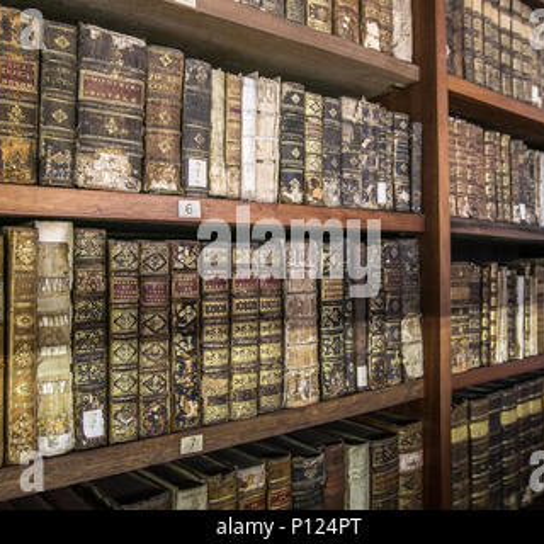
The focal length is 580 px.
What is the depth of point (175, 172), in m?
0.694
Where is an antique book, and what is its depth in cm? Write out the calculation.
Pixel: (21, 342)
Opposite edges: (19, 463), (21, 226)
Apparent size = √((21 - 19)² + (463 - 226)²) = 237 px
True size ≈ 24.6 cm
Distance from the camera = focal length · true size / apparent size = 580 · 24.6 / 237 = 60.2 cm
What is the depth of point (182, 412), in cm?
69.5
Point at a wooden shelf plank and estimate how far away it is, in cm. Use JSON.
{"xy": [527, 121], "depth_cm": 107.6}
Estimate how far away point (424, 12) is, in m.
0.912
